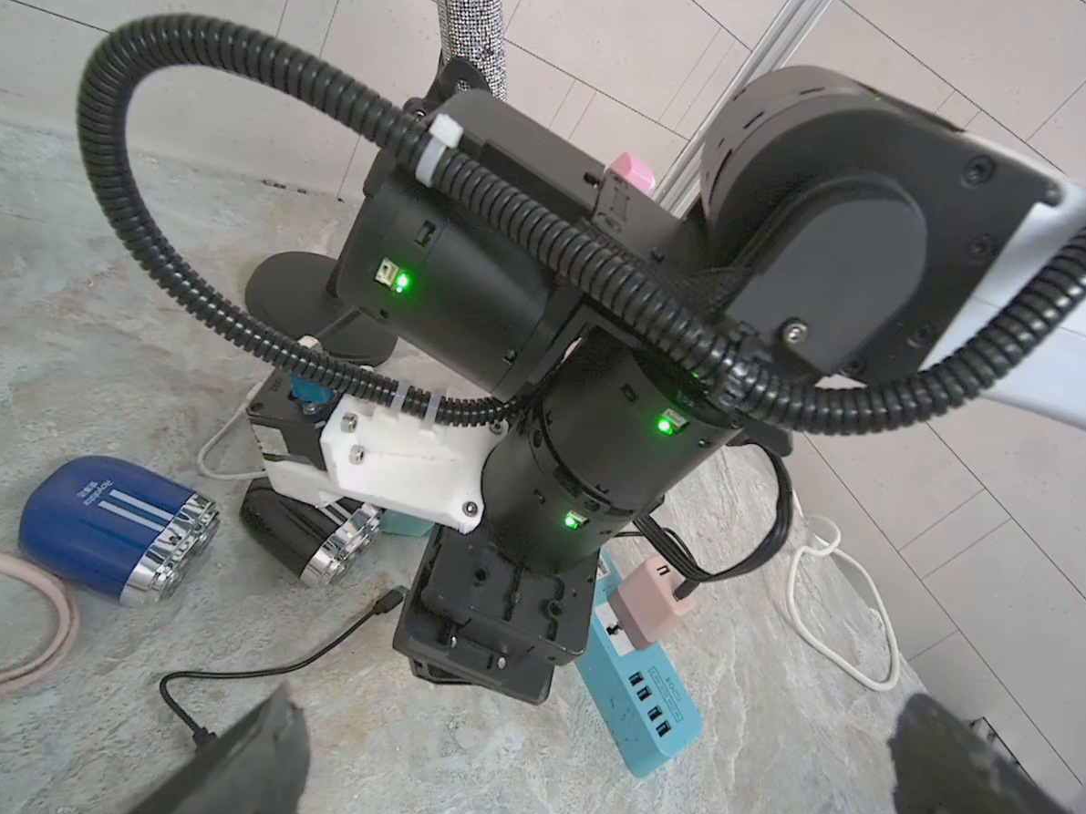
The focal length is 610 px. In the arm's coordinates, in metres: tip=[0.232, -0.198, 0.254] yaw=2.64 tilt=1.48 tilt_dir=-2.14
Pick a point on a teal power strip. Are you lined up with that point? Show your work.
Teal power strip: pixel (640, 696)
Spot straight below the gripper: below the image
Offset right in the image ≈ 0.186 m
Offset up in the image ≈ 0.175 m
Image right, in the arm's axes = (cos(yaw), sin(yaw)) = (cos(2.64), sin(2.64)) = (-0.877, 0.481)
Image up, in the arm's axes = (-sin(yaw), cos(yaw)) = (-0.481, -0.877)
Move = offset right × image right + offset up × image up = 0.186 × (-0.877, 0.481) + 0.175 × (-0.481, -0.877) = (-0.247, -0.064) m
Goal = tip + move = (0.232, -0.198) + (-0.247, -0.064) = (-0.015, -0.262) m
Length of the move = √((-0.247)² + (-0.064)²) = 0.255 m
Lined up (within 0.02 m)? 0.255 ≥ 0.02, so no
